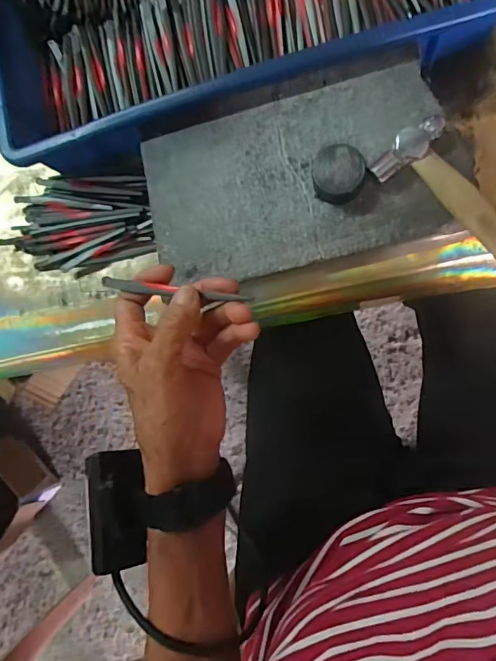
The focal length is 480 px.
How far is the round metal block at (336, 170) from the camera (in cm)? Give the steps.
Edges: (339, 142), (339, 205)
Actual span ≈ 4.6 cm
Span in the image = 205 − 142 = 63 px
Depth = focal length × actual span / span in the image = 480 × 4.6 / 63 = 35.0 cm
